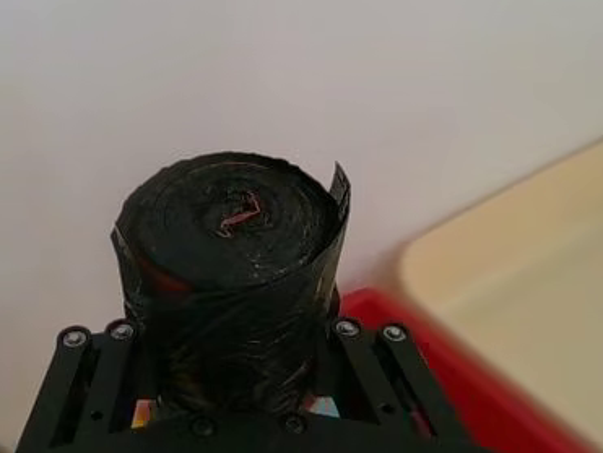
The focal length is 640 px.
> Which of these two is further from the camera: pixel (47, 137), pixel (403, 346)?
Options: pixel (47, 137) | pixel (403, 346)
pixel (47, 137)
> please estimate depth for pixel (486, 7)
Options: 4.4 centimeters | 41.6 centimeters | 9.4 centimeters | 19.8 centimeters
41.6 centimeters
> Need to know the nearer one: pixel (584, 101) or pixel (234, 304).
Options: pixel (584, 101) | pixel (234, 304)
pixel (234, 304)
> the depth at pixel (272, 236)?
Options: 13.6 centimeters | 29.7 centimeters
13.6 centimeters
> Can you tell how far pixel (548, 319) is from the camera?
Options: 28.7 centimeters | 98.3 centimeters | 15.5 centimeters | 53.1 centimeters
53.1 centimeters
